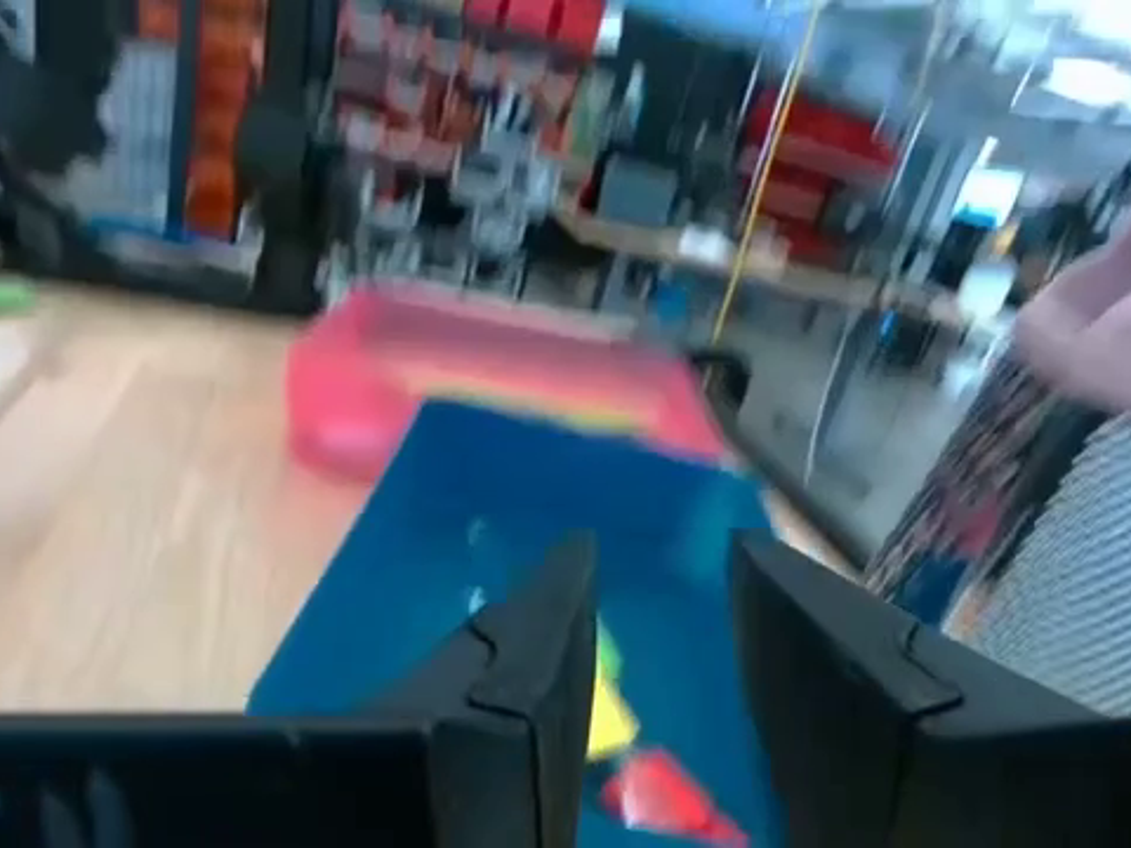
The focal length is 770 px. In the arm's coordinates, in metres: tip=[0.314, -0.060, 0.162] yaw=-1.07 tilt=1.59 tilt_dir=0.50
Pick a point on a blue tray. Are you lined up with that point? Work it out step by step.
Blue tray: pixel (500, 481)
Spot straight below the gripper: below the picture
Error right in the picture ≈ -0.027 m
Error up in the picture ≈ 0.299 m
Picture right, in the arm's axes = (cos(yaw), sin(yaw)) = (cos(-1.07), sin(-1.07)) = (0.480, -0.877)
Picture up, in the arm's axes = (-sin(yaw), cos(yaw)) = (0.877, 0.480)
Move = error right · picture right + error up · picture up = -0.027 · (0.480, -0.877) + 0.299 · (0.877, 0.480) = (0.249, 0.167) m
Goal = tip + move = (0.314, -0.060) + (0.249, 0.167) = (0.563, 0.107) m
Length of the move = √(0.249² + 0.167²) = 0.300 m
Lined up (within 0.02 m)? 0.300 ≥ 0.02, so no
